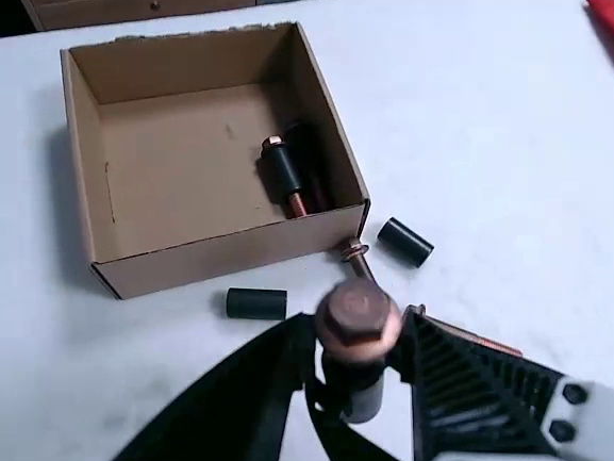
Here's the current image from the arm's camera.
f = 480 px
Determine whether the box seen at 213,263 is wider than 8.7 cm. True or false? true
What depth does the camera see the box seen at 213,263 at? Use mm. 281
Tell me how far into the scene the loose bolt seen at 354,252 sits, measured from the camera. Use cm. 30.2
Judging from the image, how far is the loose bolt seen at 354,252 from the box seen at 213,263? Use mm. 86
